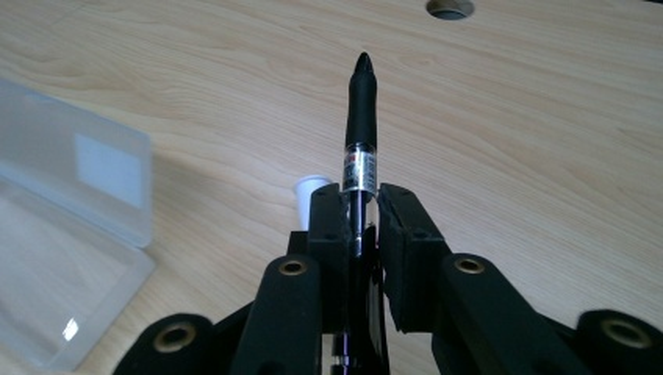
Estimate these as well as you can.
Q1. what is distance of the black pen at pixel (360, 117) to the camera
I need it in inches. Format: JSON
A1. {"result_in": 4.2}

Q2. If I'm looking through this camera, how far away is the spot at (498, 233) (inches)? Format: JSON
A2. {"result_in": 8.3}

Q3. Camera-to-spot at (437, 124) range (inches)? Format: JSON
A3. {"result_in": 10.4}

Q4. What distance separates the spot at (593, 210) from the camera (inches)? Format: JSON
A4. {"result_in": 8.4}

